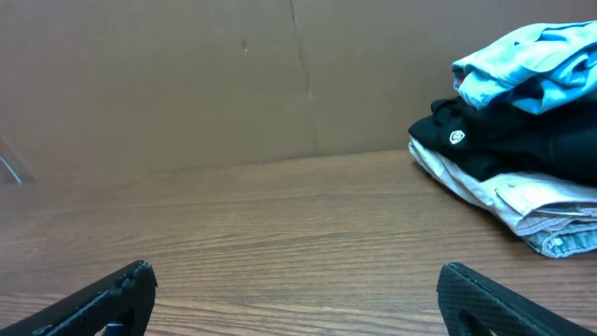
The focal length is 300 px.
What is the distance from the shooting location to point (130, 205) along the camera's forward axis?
596 millimetres

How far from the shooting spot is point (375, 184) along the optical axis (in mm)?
501

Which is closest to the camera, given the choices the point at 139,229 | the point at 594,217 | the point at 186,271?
the point at 594,217

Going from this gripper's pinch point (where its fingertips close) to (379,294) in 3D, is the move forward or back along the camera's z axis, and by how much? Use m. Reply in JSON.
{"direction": "forward", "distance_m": 0.211}

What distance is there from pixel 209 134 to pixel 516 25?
1.953 feet

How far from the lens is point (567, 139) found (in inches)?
11.06

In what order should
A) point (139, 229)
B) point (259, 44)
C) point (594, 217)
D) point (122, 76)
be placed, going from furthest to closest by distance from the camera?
point (122, 76) > point (259, 44) > point (139, 229) > point (594, 217)

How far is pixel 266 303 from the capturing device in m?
0.322

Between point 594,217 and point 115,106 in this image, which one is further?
point 115,106

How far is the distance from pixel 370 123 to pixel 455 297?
1.754 feet

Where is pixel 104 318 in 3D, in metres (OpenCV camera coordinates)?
(-0.046, 0.036, 0.071)

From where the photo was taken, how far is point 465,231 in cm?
36.3

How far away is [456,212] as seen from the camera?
0.399 meters

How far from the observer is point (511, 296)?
0.069 meters

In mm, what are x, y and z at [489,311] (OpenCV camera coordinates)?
(46, 34, 71)

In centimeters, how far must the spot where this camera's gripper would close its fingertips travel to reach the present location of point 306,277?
26.6

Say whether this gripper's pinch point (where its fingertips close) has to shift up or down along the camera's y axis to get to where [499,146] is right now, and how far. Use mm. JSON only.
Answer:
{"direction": "up", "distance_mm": 58}

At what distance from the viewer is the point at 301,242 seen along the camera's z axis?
403 millimetres

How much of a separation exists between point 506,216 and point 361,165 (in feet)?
0.934

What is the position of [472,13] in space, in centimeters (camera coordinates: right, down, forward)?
(28.4, -24.6, 48.1)

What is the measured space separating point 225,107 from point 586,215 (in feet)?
1.863

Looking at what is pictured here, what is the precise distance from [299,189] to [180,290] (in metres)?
0.252

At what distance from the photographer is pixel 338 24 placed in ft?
1.699

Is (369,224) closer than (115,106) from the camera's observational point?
Yes

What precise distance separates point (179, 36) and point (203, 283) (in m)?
0.449

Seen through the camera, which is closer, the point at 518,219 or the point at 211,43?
the point at 518,219

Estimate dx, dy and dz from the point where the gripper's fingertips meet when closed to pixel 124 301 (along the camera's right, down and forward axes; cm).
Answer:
(-4.5, 0.1, -1.6)
